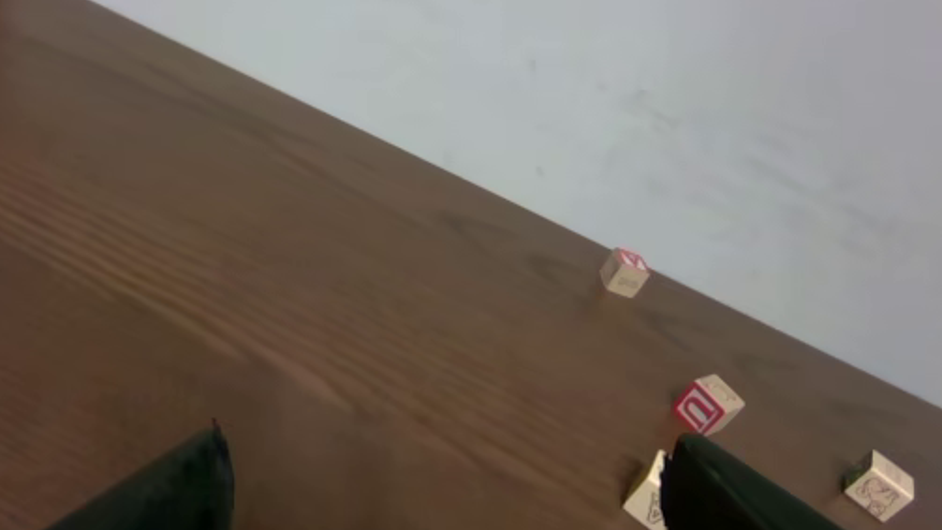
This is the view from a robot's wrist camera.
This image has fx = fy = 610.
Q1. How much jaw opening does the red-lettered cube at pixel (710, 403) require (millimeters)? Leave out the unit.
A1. 38

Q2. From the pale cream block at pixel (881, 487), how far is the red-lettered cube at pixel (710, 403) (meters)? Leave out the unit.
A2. 0.135

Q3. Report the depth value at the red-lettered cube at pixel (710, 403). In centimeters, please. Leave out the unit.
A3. 41.3

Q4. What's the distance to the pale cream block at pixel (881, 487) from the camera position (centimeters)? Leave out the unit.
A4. 41.7

